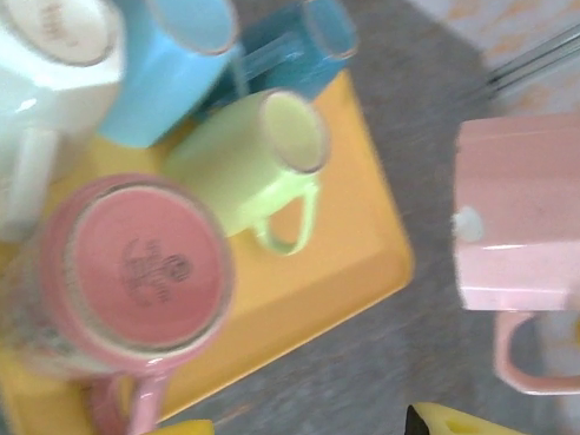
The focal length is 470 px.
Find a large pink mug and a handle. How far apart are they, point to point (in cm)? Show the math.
Large pink mug: pixel (118, 290), depth ≈ 18.4 cm
Handle: pixel (21, 191), depth ≈ 21.8 cm
Offset across the image ≈ 7.4 cm
Depth offset = 21.8 − 18.4 = 3.4 cm
Straight-line distance = √(offset across the image² + depth offset²) = √(7.4² + 3.4²) = 8.1 cm
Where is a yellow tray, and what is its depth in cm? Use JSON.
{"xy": [357, 261], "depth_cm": 45.4}
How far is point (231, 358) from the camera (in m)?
0.339
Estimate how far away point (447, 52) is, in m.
0.701
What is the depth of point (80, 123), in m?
0.221
